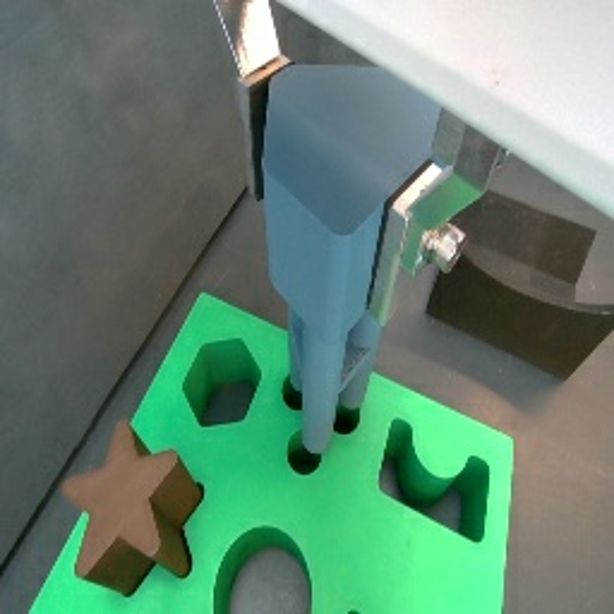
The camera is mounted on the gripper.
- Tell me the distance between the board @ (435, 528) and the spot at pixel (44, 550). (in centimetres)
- 25.7 cm
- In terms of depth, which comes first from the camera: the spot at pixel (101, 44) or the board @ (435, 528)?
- the board @ (435, 528)
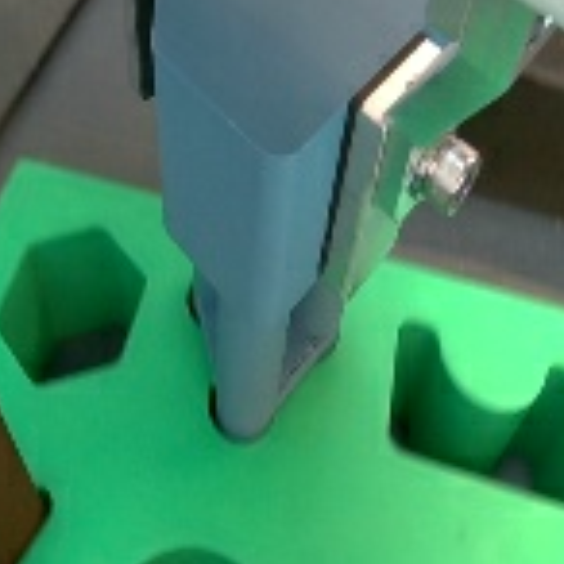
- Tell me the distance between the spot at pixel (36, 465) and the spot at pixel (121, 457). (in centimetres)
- 2.6 cm
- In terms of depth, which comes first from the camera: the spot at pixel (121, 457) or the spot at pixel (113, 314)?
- the spot at pixel (121, 457)
